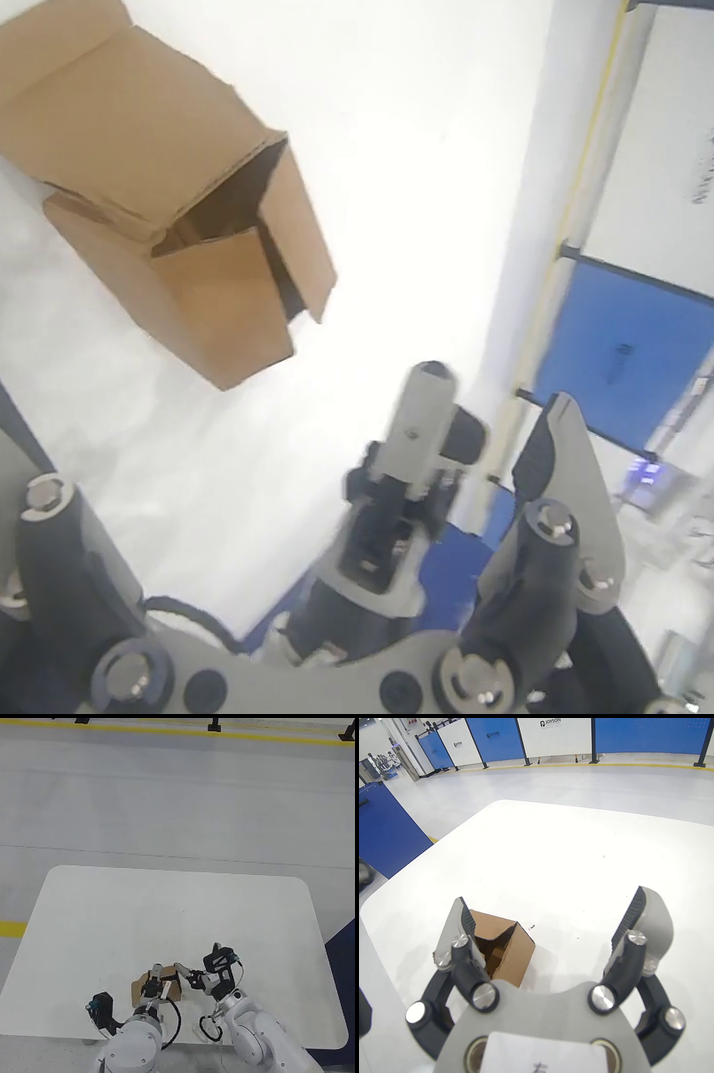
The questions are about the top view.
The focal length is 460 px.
### What's the distance from my viewpoint to the point at (713, 258)? Reply in plain English.
The point at (713, 258) lies at roughly 2.766 meters from the camera.

### nearer the camera? the point at (375, 302) or the carton located at (162, 221)
Reply in plain English.
Between the carton located at (162, 221) and the point at (375, 302), the nearer to the camera turns out to be the carton located at (162, 221).

### Compute the depth of the point at (641, 676) in camera coordinates. Reply in plain English.
The scene depth at the point at (641, 676) is 0.077 meters.

### Okay, how far behind the point at (212, 17) does the point at (552, 321) sit? Reply in plain English.
The point at (552, 321) is more remote from the camera than the point at (212, 17) by 3.508 meters.

### Which one is more distant from the lens: the point at (651, 216) or the point at (76, 293)? Reply in plain English.
Comparing the point at (651, 216) with the point at (76, 293), the object at greater depth is the point at (651, 216).

### Estimate the real-world distance between the carton located at (162, 221) and the point at (641, 676). Reply in plain English.
The straight-line distance between the carton located at (162, 221) and the point at (641, 676) is 0.162 meters.

